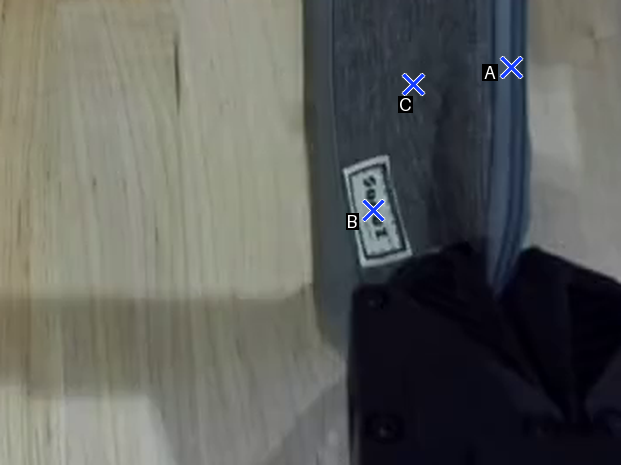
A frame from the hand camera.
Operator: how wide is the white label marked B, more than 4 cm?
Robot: no
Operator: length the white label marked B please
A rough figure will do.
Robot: around 4 cm
